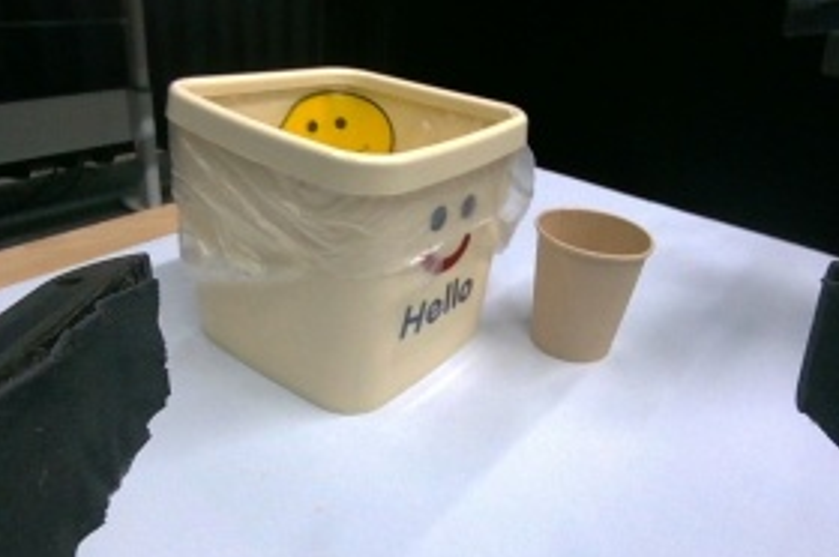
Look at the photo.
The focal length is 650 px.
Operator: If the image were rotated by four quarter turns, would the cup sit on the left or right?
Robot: Right.
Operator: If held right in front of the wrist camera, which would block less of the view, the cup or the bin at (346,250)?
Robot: The cup.
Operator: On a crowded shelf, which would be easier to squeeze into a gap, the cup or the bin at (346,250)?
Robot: The cup.
